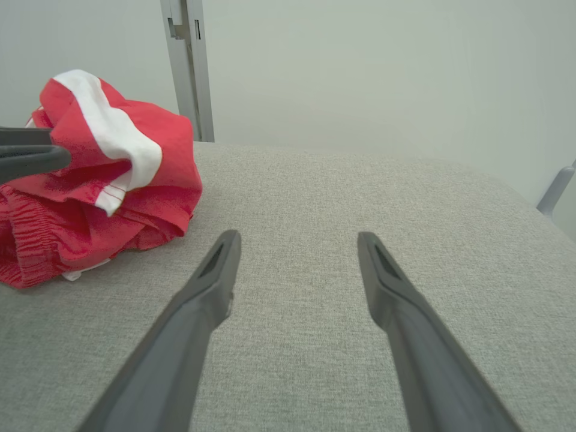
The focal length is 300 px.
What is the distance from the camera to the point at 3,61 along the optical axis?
62.9cm

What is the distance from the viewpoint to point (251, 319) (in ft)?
0.644

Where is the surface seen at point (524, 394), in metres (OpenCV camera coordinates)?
(0.140, 0.106, 0.170)

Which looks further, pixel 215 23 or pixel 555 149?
pixel 555 149

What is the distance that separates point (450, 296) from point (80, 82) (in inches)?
11.76

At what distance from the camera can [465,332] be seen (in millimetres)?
200

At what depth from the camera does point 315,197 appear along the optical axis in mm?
313

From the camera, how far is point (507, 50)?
61.5 centimetres

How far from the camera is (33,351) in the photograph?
17.1cm

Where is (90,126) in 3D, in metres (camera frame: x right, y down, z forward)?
(-0.110, -0.050, 0.162)

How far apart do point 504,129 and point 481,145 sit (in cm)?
6.0

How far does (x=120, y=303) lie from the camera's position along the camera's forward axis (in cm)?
19.8

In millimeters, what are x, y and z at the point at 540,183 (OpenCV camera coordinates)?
(700, -90, 799)

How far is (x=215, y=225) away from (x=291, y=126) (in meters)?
0.512

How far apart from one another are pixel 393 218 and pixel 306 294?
134 mm

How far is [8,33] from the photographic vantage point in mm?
596

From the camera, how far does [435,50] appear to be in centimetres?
61.8

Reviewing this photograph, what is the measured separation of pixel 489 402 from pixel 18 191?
0.832 feet

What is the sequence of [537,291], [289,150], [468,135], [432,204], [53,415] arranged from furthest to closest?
[468,135], [289,150], [432,204], [537,291], [53,415]

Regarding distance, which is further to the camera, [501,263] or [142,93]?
[142,93]

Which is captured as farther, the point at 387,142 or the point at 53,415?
the point at 387,142

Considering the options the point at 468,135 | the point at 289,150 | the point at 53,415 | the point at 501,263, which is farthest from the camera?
the point at 468,135

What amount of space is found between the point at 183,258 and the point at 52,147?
11.6cm
